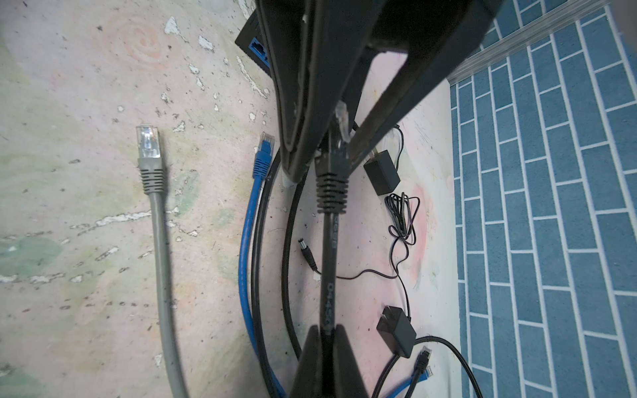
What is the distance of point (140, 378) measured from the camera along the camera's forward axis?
0.449 ft

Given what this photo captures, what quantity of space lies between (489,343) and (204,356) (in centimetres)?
53.0

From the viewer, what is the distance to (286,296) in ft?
0.67

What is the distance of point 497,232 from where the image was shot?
1.632ft

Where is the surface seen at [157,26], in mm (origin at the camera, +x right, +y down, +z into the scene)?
(-126, -129, 170)

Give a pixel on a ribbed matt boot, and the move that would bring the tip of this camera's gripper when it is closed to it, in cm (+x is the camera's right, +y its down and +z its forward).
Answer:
[332, 193], offset (0.4, -5.6, -0.6)

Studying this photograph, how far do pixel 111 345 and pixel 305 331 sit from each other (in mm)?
144

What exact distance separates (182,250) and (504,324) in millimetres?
567

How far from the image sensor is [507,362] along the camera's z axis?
16.58 inches

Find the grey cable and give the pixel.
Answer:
[160,240]

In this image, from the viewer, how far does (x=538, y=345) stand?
39.8 centimetres

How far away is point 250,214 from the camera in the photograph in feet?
0.62

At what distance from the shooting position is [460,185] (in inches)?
23.13

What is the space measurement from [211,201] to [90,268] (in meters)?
0.08

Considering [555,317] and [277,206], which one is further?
[555,317]

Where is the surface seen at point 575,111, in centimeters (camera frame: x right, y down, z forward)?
(51.6, -18.8, 46.1)

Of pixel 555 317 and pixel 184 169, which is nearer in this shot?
pixel 184 169

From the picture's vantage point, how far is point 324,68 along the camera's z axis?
6.4 cm

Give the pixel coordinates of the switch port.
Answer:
[257,47]

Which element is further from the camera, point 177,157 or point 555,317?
point 555,317

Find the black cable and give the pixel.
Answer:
(328, 261)
